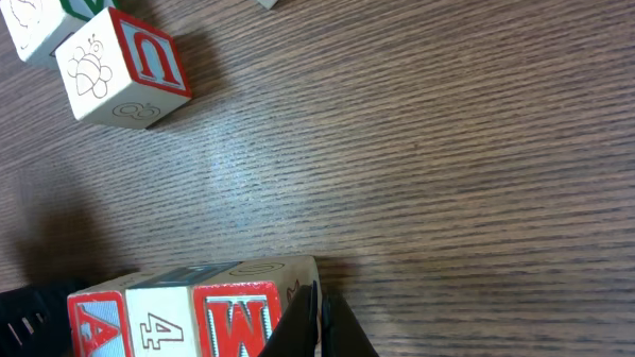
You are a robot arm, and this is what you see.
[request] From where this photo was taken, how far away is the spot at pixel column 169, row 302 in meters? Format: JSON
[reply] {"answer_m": 0.108}
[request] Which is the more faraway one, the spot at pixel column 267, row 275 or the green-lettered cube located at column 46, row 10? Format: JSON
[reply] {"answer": "green-lettered cube located at column 46, row 10"}
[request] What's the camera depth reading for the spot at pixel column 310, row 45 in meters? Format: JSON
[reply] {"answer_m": 0.121}
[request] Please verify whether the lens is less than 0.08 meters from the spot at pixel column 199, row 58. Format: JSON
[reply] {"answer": false}
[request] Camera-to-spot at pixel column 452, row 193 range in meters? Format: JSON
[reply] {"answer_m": 0.106}
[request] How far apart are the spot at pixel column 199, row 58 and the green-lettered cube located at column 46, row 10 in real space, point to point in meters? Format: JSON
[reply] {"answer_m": 0.056}
